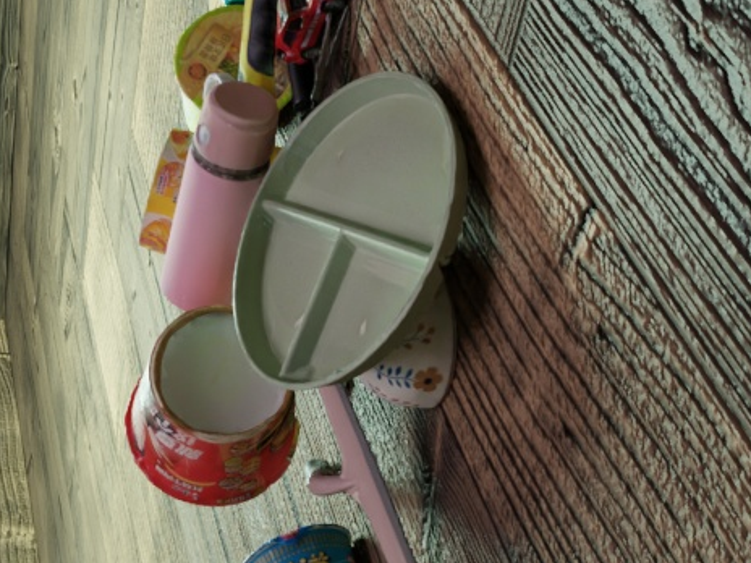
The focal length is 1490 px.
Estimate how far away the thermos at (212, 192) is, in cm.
117.9
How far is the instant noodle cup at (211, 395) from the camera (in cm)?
112.3
